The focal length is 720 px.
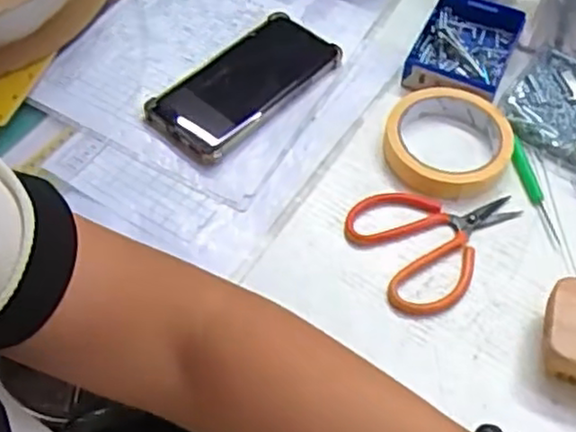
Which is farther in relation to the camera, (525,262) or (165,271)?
(525,262)

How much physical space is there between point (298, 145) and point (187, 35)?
170 millimetres

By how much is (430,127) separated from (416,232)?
0.366 feet

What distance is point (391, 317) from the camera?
48.3 cm

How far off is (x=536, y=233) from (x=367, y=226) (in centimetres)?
12.5

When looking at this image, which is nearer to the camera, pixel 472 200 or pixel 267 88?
pixel 472 200

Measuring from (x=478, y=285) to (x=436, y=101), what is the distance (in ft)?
0.548

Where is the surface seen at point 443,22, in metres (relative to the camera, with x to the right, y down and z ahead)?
(0.143, -0.179, 0.660)

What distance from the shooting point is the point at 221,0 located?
2.231ft

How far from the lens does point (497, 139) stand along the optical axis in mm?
562

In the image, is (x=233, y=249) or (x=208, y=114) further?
(x=208, y=114)

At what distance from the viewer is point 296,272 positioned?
19.76 inches

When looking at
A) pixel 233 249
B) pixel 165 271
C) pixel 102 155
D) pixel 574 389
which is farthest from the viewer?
pixel 102 155

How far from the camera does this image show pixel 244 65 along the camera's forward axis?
25.06 inches

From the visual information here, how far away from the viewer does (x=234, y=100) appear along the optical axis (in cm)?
60.7

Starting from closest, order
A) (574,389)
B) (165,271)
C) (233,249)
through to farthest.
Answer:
1. (165,271)
2. (574,389)
3. (233,249)

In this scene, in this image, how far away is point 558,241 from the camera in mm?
529

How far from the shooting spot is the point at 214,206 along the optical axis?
1.770 feet

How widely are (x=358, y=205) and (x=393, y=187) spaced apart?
3.4 centimetres

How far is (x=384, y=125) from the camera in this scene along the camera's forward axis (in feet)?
1.923

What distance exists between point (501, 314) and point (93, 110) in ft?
1.168

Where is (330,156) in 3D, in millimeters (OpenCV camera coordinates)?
(33, -47, 563)

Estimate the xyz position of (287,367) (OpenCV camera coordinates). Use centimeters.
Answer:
(0.0, 7.4, 35.0)
